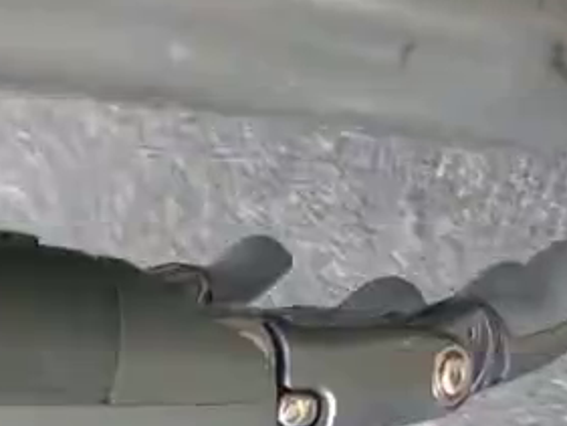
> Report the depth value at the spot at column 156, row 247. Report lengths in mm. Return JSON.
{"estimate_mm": 1112}
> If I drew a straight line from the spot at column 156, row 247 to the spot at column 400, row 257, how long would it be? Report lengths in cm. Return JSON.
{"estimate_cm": 34.5}
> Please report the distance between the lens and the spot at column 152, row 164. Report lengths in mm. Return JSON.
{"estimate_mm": 1104}
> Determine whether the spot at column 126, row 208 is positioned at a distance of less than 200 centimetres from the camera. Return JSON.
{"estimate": true}
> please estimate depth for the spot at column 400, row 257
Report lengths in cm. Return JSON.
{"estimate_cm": 90.7}
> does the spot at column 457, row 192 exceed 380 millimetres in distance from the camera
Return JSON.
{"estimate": true}
